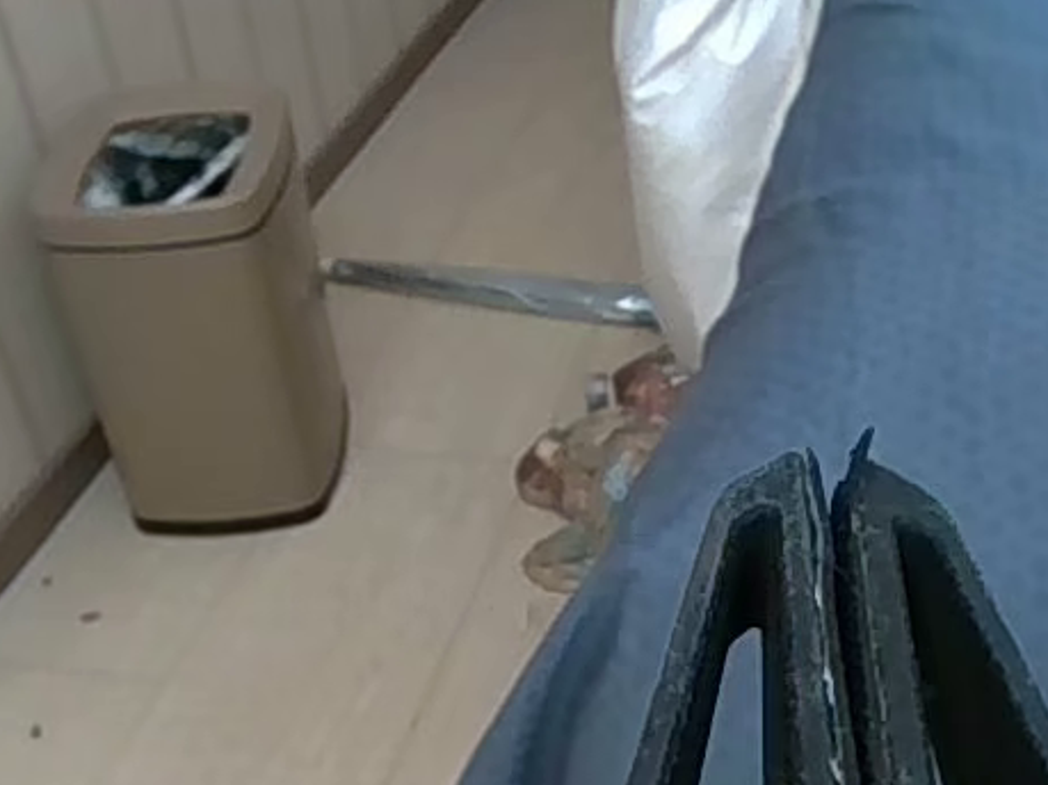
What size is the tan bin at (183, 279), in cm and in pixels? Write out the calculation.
Real size ~ 31.2 cm
Edge pixels: (146, 92), (233, 526)
Size in pixels = sqrt((233 - 146)**2 + (526 - 92)**2) = 443 px
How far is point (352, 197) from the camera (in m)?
1.416
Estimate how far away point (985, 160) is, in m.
0.408
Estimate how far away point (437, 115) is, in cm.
153.7
